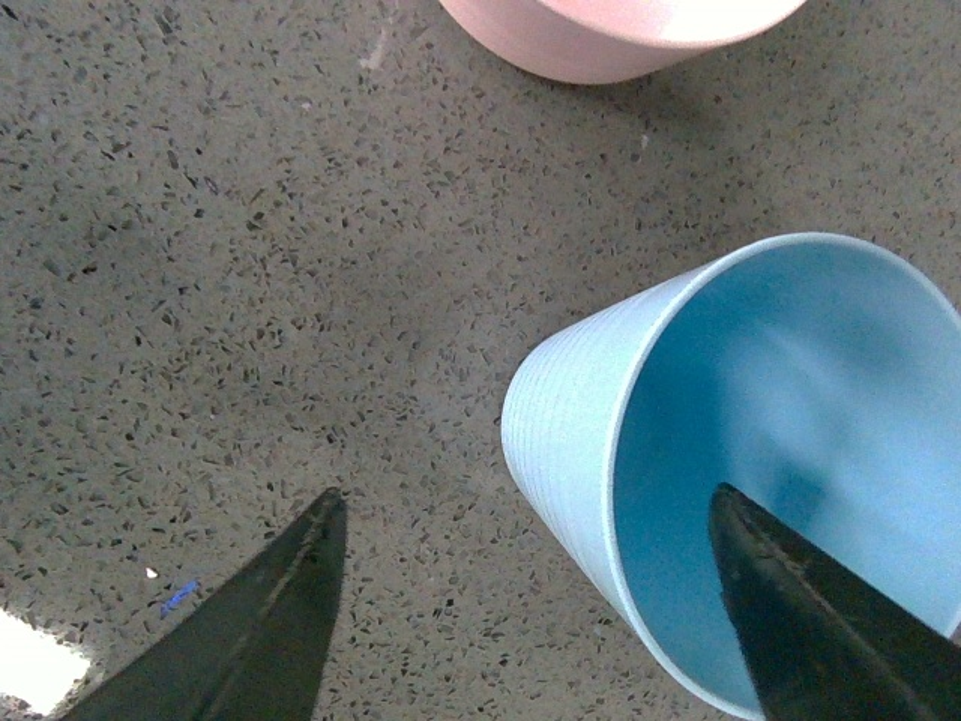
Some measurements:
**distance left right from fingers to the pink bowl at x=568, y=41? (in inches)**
Right: 0.5 inches

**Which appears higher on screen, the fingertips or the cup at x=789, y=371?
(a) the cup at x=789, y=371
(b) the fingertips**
a

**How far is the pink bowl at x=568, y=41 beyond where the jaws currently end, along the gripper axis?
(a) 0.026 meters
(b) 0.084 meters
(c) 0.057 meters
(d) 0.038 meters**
b

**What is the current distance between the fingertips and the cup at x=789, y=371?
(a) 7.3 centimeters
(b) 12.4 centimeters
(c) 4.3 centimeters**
a

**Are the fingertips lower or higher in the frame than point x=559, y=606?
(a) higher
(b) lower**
a

